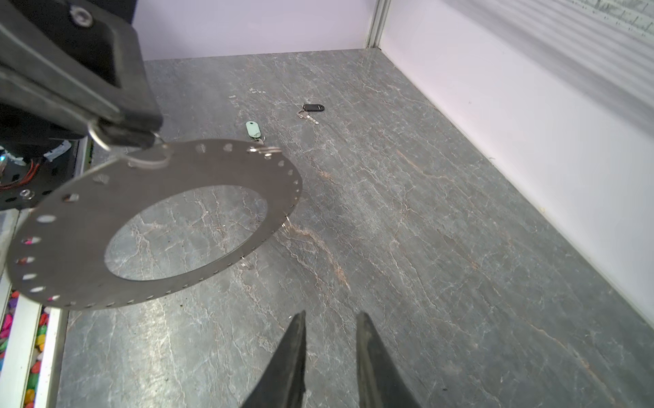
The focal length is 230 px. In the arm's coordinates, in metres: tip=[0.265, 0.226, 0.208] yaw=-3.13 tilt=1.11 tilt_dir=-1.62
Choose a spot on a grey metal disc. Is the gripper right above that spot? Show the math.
Grey metal disc: at (60, 272)
Where the gripper would land: (305, 358)
Error right in the picture ≈ -0.113 m
Error up in the picture ≈ 0.018 m
Picture right, in the arm's axes = (cos(yaw), sin(yaw)) = (cos(-3.13), sin(-3.13)) = (-1.000, -0.012)
Picture up, in the arm's axes = (-sin(yaw), cos(yaw)) = (0.012, -1.000)
Move = error right × picture right + error up × picture up = -0.113 × (-1.000, -0.012) + 0.018 × (0.012, -1.000) = (0.113, -0.017) m
Goal = tip + move = (0.265, 0.226) + (0.113, -0.017) = (0.378, 0.209) m
Length of the move = √(0.113² + (-0.017)²) = 0.114 m
Lined up (within 0.02 m)? 0.114 ≥ 0.02, so no
